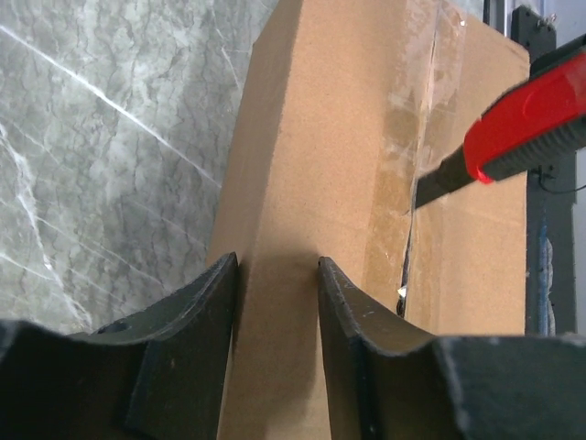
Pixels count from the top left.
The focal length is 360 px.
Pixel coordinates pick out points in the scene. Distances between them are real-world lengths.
Give an estimate of the distance between pixel (x=160, y=30) and pixel (x=94, y=148). A rough figure will do.

Approximately 4 inches

Give me the direct distance from pixel (x=383, y=90) to pixel (x=495, y=57). A rough figure will do.

Approximately 4 inches

What's the distance from my viewpoint to pixel (x=94, y=148)? A rough figure will do.

Approximately 8 inches

Is pixel (x=383, y=90) less than 9 inches from the camera? Reply YES or NO.

YES

For this image, determine the depth of pixel (x=495, y=57). A rough figure will do.

Approximately 9 inches

Is it pixel (x=329, y=357) or pixel (x=185, y=360) that's farther from the camera?

Pixel (x=329, y=357)

what's the real distance pixel (x=329, y=357) to pixel (x=299, y=186)
A rough figure will do.

Approximately 3 inches

How far off is pixel (x=160, y=30) from whoever took this picture? A rough figure will do.

Approximately 9 inches

